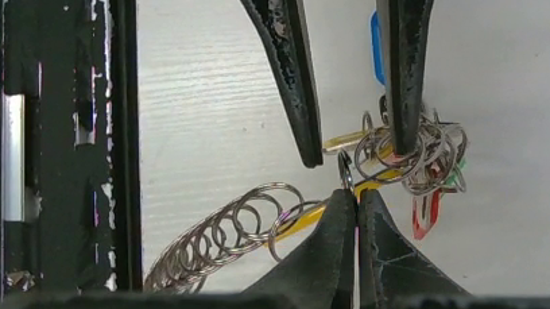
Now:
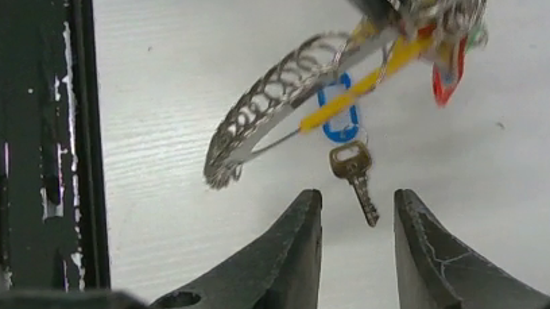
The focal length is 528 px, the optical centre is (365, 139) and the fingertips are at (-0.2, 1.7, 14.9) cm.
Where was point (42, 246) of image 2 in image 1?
[73, 173]
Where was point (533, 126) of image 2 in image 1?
out of view
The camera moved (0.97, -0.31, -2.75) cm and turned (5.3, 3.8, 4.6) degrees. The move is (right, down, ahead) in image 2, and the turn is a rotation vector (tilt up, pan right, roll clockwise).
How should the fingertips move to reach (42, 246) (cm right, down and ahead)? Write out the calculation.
Same point in image 1: (73, 173)
Lens distortion: small, but there's too little parallax to triangulate reliably
Depth by eye ~ 29.6 cm
Right of the camera ~ -18.3 cm
Down from the camera ~ 6.1 cm
Offset = (right, down, depth) - fingertips = (-18.3, 6.1, 29.6) - (-0.2, 1.7, 14.9) = (-18.1, 4.4, 14.7) cm
Between the fingers? no
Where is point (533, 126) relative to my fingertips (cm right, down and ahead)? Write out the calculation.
Same point in image 1: out of view, so can't triangulate
Depth by eye ~ 33.6 cm
Right of the camera = (x - centre x) * depth / focal length = (533 - 365) * 33.6 / 528 = 10.7 cm
Down from the camera = (y - centre y) * depth / focal length = (126 - 139) * 33.6 / 528 = -0.8 cm
Offset = (right, down, depth) - fingertips = (10.7, -0.8, 33.6) - (-0.2, 1.7, 14.9) = (10.9, -2.5, 18.7) cm
Between the fingers? no
